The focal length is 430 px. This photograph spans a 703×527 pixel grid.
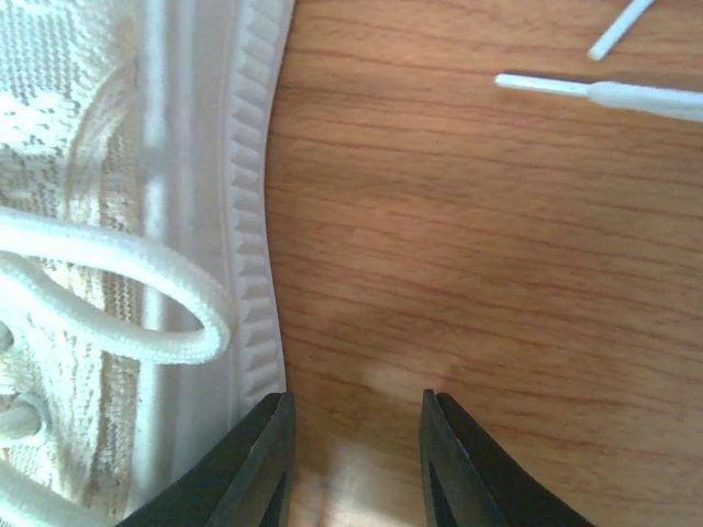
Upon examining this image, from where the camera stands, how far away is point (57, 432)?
8.4cm

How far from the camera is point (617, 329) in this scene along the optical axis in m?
0.086

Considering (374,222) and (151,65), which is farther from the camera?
(374,222)

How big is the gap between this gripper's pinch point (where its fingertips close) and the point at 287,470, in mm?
20

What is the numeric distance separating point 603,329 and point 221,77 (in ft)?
0.319

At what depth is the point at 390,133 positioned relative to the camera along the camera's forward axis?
0.102 metres

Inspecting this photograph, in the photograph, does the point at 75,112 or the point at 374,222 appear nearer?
the point at 75,112

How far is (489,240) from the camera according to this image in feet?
0.311

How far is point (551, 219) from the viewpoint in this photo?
9.1 cm

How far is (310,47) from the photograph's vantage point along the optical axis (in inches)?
4.32

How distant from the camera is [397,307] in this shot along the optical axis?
10.2 centimetres

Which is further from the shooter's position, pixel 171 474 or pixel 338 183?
pixel 338 183

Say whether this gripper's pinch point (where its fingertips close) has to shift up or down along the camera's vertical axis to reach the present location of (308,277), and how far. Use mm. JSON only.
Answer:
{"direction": "up", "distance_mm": 30}

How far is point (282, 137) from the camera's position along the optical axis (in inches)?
4.41

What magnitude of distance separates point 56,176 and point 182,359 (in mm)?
43

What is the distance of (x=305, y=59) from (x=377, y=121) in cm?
2.6

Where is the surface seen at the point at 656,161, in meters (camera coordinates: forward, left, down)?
(0.084, -0.060, -0.020)

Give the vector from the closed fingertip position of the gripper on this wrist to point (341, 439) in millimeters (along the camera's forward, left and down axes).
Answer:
(11, 4, 10)

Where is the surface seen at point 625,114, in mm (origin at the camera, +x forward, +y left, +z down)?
(86, -55, -30)

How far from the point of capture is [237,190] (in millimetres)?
100

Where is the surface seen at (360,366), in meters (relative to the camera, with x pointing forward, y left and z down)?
(0.104, -0.002, 0.025)

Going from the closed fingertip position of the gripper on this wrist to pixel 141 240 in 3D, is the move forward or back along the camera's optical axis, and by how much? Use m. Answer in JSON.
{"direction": "back", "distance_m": 0.034}

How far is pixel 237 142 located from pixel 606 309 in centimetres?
8.8

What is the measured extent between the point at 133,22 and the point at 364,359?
84 mm
